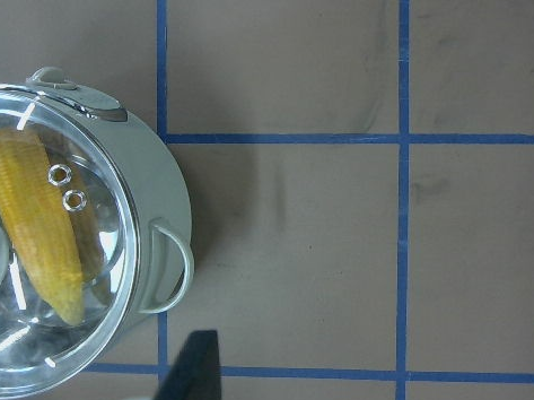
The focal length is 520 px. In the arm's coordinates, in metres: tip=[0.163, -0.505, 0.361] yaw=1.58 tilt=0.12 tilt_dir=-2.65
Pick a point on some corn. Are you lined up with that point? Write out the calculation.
Corn: pixel (12, 156)
Spot straight below the gripper: (370, 208)
Error right in the picture ≈ -0.304 m
Error up in the picture ≈ 0.059 m
Picture right, in the arm's axes = (cos(yaw), sin(yaw)) = (cos(1.58), sin(1.58)) = (-0.009, 1.000)
Picture up, in the arm's axes = (-sin(yaw), cos(yaw)) = (-1.000, -0.009)
Move = error right × picture right + error up × picture up = -0.304 × (-0.009, 1.000) + 0.059 × (-1.000, -0.009) = (-0.056, -0.305) m
New position = tip + move = (0.163, -0.505) + (-0.056, -0.305) = (0.107, -0.810) m
Length of the move = √((-0.056)² + (-0.305)²) = 0.310 m
Lined up (within 0.02 m)? 0.310 ≥ 0.02, so no
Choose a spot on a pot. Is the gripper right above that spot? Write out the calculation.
Pot: pixel (80, 203)
Spot straight below the gripper: (370, 208)
Error right in the picture ≈ -0.262 m
Error up in the picture ≈ 0.014 m
Picture right, in the arm's axes = (cos(yaw), sin(yaw)) = (cos(1.58), sin(1.58)) = (-0.009, 1.000)
Picture up, in the arm's axes = (-sin(yaw), cos(yaw)) = (-1.000, -0.009)
Move = error right × picture right + error up × picture up = -0.262 × (-0.009, 1.000) + 0.014 × (-1.000, -0.009) = (-0.012, -0.262) m
New position = tip + move = (0.163, -0.505) + (-0.012, -0.262) = (0.151, -0.767) m
Length of the move = √((-0.012)² + (-0.262)²) = 0.262 m
Lined up (within 0.02 m)? 0.262 ≥ 0.02, so no
